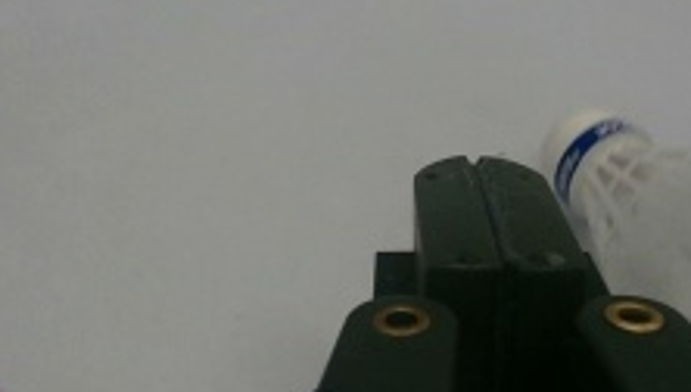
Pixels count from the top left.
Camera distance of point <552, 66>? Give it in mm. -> 212 mm
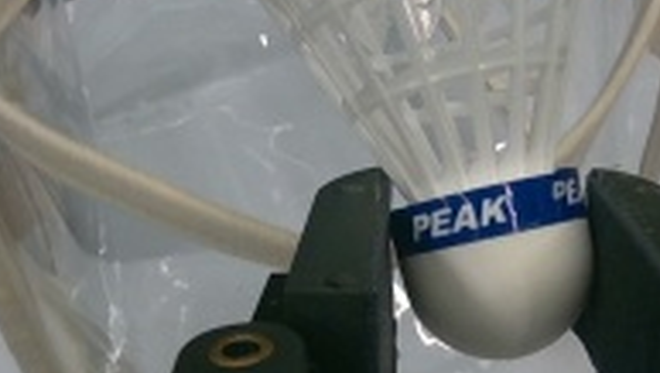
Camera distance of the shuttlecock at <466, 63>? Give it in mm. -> 96 mm
